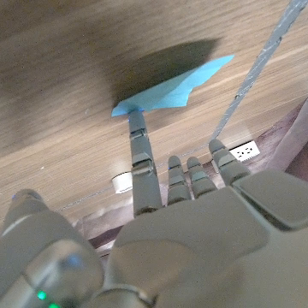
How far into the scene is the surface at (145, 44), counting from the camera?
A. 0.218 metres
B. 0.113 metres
B
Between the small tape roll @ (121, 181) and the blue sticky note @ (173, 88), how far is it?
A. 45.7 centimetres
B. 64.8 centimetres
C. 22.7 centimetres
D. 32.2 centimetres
C
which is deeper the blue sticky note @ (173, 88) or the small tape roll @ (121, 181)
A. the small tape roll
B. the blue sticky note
A
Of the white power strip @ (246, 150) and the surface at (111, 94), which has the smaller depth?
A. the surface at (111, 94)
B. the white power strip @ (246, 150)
A
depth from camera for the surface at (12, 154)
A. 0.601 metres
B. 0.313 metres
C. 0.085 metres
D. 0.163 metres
D
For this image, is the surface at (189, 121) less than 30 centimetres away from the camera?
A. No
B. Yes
B
